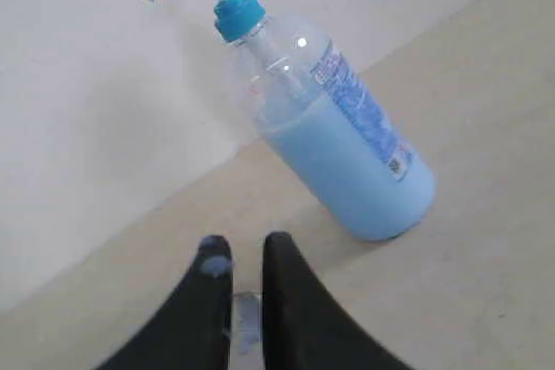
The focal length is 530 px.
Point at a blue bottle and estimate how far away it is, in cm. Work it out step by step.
Location: (316, 113)
Edges: (256, 124), (340, 54)
Size in the image = √((340 − 256)² + (124 − 54)²) = 109 px
Physical size ≈ 7.7 cm
Distance = focal length × physical size / size in the image = 530 × 7.7 / 109 = 37.4 cm
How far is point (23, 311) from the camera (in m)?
0.881
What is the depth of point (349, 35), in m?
0.649
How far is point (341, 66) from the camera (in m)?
0.362
